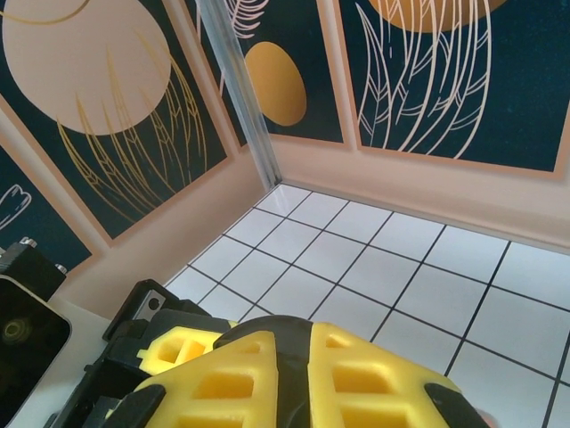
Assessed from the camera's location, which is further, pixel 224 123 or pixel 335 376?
pixel 224 123

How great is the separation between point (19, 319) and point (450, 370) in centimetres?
45.3

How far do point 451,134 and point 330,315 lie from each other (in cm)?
33.8

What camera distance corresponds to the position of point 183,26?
2.194ft

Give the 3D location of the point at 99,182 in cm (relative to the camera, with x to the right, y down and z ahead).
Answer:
(-33.4, -6.4, 62.9)

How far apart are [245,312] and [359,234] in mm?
252

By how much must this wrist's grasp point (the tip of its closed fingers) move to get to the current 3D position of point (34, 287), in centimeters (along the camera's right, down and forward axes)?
(-9.7, -0.8, 3.9)

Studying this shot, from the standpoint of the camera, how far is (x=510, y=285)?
1.615 ft

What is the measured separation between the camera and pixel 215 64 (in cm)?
73.9

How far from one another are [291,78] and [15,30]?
0.443 metres

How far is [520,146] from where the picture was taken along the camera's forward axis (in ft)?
1.608

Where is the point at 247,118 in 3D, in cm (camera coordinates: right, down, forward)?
(-8.7, -23.1, 81.6)

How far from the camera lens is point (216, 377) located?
0.232ft

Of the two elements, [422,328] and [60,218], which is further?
[60,218]

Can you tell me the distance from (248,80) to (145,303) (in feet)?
2.256

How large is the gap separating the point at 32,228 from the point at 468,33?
70.7 centimetres

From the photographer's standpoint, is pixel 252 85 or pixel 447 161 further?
pixel 252 85

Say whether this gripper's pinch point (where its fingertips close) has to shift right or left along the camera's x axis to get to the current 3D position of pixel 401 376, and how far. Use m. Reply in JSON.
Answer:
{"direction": "right", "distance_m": 0.020}

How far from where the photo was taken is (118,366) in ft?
0.472

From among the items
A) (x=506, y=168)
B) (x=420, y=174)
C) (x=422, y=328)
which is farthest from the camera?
(x=420, y=174)

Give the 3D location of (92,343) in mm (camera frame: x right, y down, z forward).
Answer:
(-86, 57, 157)

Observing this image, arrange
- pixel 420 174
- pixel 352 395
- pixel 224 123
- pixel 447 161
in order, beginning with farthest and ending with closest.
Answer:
1. pixel 224 123
2. pixel 420 174
3. pixel 447 161
4. pixel 352 395

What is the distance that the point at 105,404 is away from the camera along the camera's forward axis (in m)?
0.133

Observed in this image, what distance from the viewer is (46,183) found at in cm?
57.0

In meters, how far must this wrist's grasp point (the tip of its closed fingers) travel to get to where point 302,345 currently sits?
0.008

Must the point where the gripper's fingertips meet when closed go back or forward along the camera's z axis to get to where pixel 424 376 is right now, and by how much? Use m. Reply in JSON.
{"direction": "back", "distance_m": 0.028}

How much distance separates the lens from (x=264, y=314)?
0.575m
